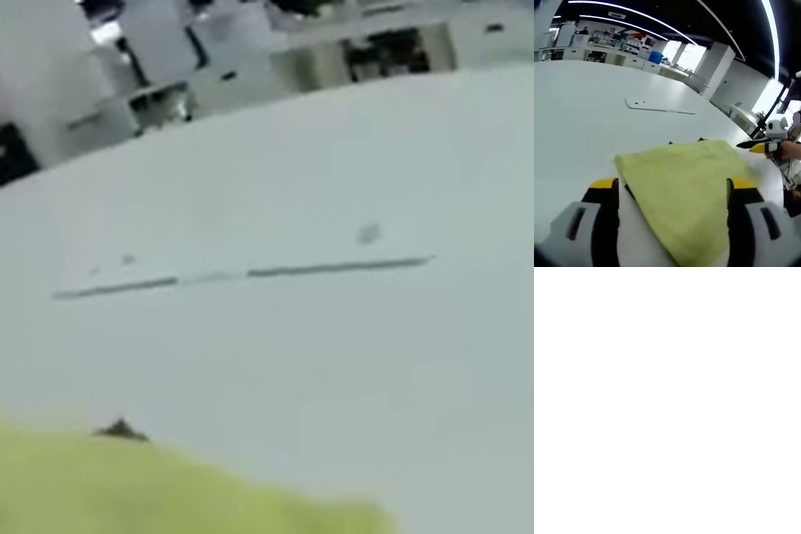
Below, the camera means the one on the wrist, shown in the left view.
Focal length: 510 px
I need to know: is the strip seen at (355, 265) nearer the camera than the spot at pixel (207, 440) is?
no

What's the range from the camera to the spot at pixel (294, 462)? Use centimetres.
Approximately 19.4 cm.

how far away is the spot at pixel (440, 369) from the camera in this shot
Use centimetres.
About 21.8 cm.

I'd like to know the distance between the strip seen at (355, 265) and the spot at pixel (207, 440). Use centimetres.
15.1 cm

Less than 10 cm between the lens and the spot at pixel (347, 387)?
no

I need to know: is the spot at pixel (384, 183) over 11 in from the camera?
yes

